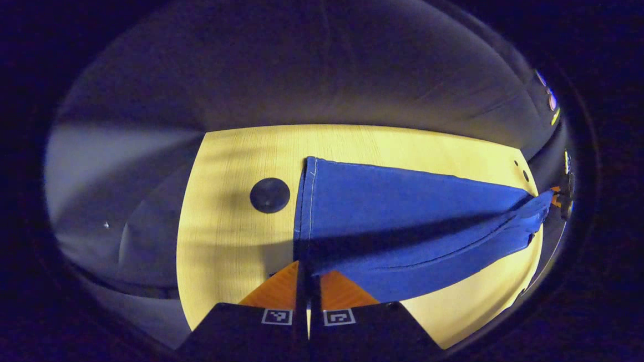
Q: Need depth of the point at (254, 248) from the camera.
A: 203 mm.
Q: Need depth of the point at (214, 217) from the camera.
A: 213 mm.
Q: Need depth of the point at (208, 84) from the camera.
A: 140 mm.
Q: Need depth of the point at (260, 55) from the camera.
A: 115 mm.
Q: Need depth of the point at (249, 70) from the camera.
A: 134 mm.
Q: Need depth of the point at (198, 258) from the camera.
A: 186 mm.
